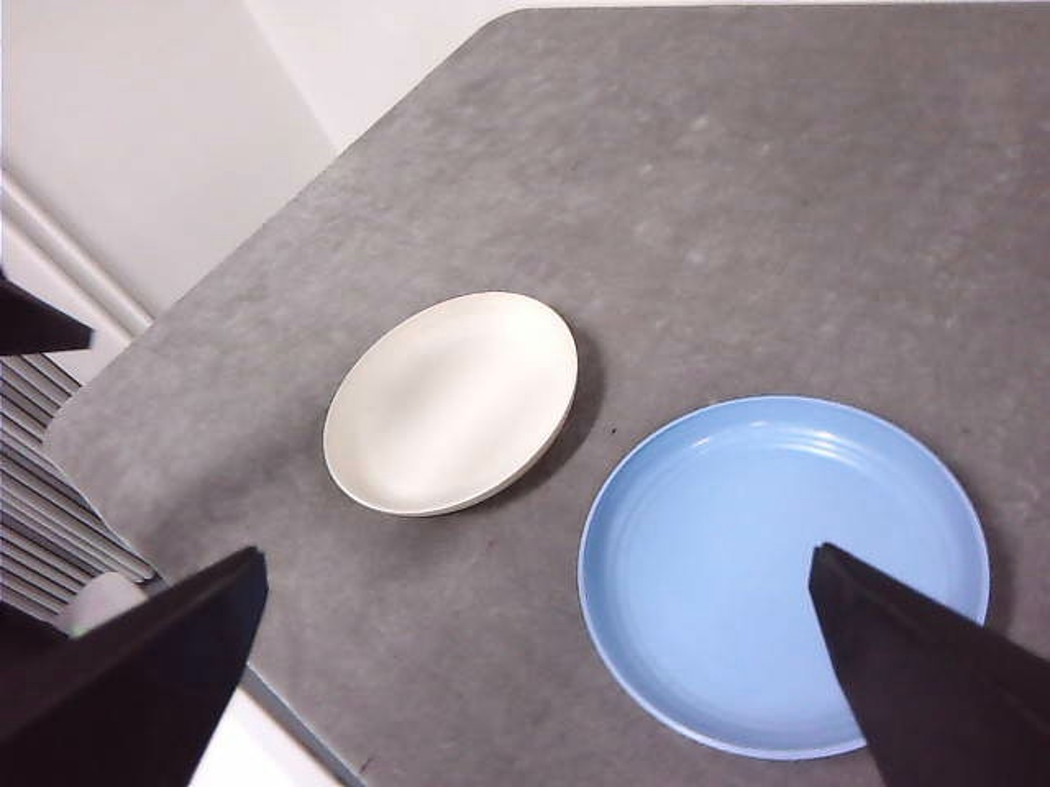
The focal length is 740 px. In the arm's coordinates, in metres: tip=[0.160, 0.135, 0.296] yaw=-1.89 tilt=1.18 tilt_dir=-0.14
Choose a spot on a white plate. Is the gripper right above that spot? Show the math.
White plate: pixel (451, 404)
Spot straight below the gripper: below the image
Offset right in the image ≈ -0.175 m
Offset up in the image ≈ 0.316 m
Image right, in the arm's axes = (cos(yaw), sin(yaw)) = (cos(-1.89), sin(-1.89)) = (-0.314, -0.949)
Image up, in the arm's axes = (-sin(yaw), cos(yaw)) = (0.949, -0.314)
Move = offset right × image right + offset up × image up = -0.175 × (-0.314, -0.949) + 0.316 × (0.949, -0.314) = (0.355, 0.067) m
New position = tip + move = (0.160, 0.135) + (0.355, 0.067) = (0.515, 0.202) m
Distance to move = √(0.355² + 0.067²) = 0.361 m
Lined up (within 0.02 m)? 0.361 ≥ 0.02, so no
